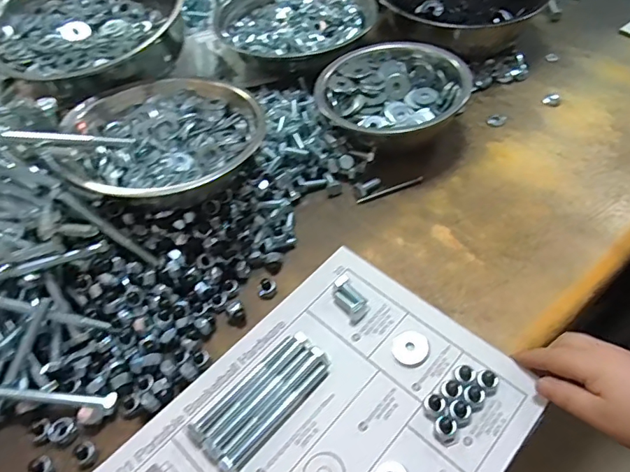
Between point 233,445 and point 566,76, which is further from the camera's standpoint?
point 566,76

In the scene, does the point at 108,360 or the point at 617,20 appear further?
the point at 617,20

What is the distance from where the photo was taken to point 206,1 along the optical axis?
84.2cm

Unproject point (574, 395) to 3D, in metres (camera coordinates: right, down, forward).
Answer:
(0.185, 0.114, 0.330)

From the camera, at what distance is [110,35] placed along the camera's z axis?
577mm

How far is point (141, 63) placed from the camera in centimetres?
55.8

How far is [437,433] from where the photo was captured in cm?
35.7

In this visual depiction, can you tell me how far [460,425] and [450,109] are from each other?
1.118ft

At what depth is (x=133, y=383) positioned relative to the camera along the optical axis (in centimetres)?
41.4

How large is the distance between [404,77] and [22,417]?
51.1cm

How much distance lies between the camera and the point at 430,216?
0.509m

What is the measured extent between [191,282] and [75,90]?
0.257 m

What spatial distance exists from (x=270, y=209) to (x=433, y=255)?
17.2 centimetres

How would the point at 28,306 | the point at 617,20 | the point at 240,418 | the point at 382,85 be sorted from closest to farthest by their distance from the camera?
the point at 240,418 → the point at 28,306 → the point at 382,85 → the point at 617,20

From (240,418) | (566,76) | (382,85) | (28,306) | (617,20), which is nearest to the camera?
(240,418)

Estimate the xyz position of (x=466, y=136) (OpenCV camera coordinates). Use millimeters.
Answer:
(187, -123, 583)

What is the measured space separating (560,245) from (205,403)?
0.366 metres

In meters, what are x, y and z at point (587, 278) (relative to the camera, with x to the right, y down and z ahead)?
(0.261, 0.040, 0.443)

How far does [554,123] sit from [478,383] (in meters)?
0.376

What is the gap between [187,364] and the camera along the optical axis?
41.6 cm

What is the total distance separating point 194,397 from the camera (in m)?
0.401

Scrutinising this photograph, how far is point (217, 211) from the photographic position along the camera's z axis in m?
0.481
